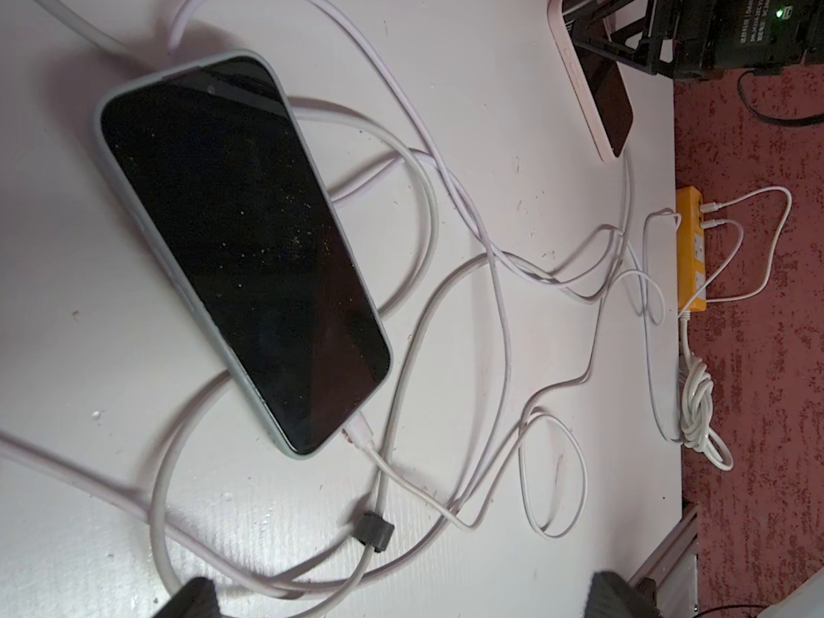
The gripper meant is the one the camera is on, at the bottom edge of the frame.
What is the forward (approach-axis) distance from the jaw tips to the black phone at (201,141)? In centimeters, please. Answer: Roughly 11.9 centimeters ahead of the tips.
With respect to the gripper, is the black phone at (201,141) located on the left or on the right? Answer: It's left for the black phone at (201,141).
